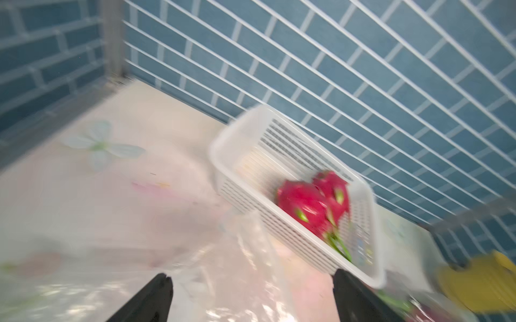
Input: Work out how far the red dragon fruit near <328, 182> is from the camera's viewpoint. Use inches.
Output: approximately 15.1 inches
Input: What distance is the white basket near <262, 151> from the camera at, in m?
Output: approximately 0.497 meters
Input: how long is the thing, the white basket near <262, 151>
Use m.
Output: approximately 0.361 meters
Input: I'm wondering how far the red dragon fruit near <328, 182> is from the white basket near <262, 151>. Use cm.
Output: approximately 19.2 centimeters
